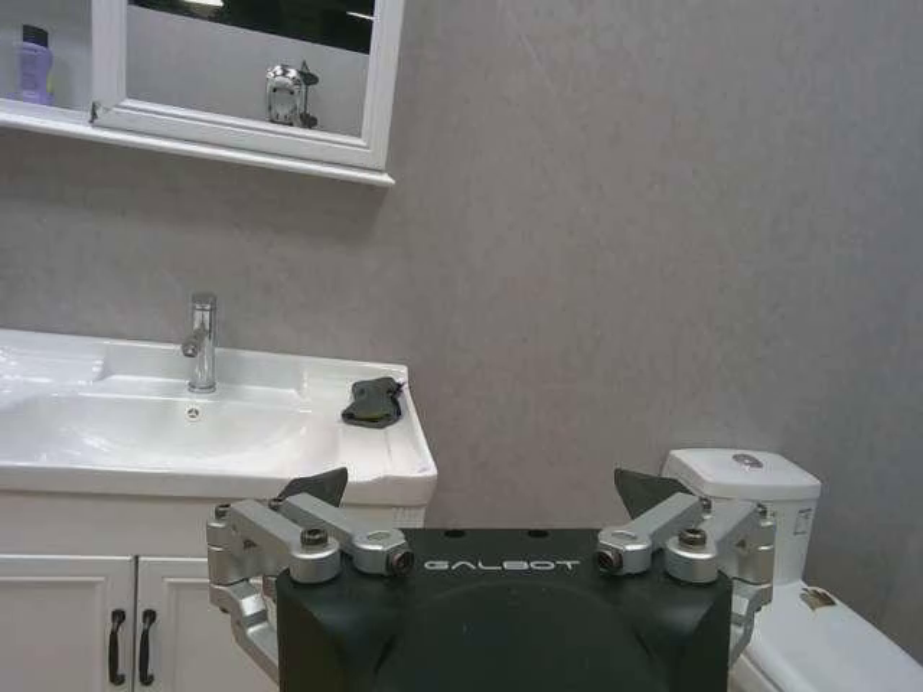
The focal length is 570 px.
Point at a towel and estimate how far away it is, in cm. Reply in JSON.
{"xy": [372, 401], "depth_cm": 98.5}
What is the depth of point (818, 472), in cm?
138.0
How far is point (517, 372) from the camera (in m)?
1.170
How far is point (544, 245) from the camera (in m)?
1.110
